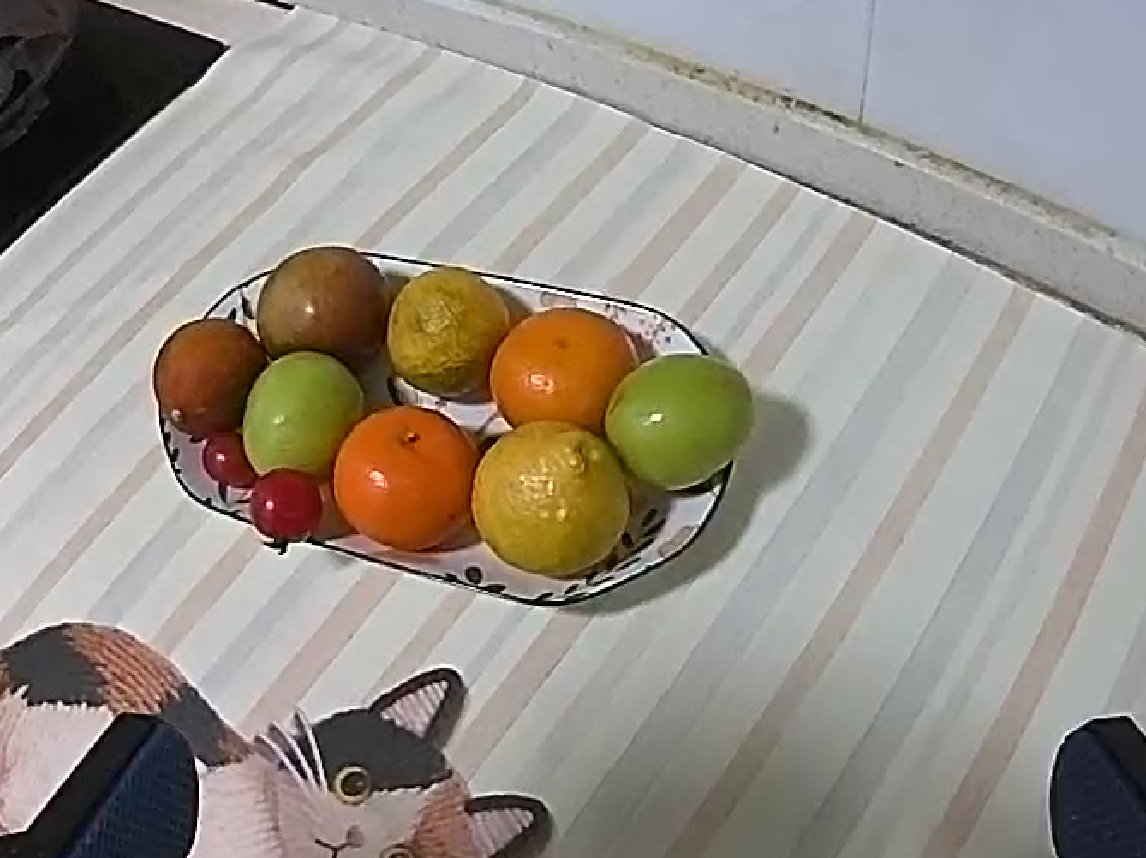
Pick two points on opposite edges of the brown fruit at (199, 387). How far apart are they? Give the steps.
Actual size ≈ 5.4 cm
Edges: (182, 431), (227, 321)
Size in pixels = √((227 − 182)² + (431 − 321)²) = 119 px
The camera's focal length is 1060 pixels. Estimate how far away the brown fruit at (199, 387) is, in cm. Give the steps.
Depth = focal length × actual size ÷ size in pixels = 1060 × 5.4 ÷ 119 = 48.1 cm
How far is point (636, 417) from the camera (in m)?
0.420
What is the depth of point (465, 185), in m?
0.591
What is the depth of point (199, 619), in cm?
45.2
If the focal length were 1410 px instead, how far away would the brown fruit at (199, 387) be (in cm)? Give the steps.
Depth = focal length × actual size ÷ size in pixels = 1410 × 5.4 ÷ 119 = 64.0 cm
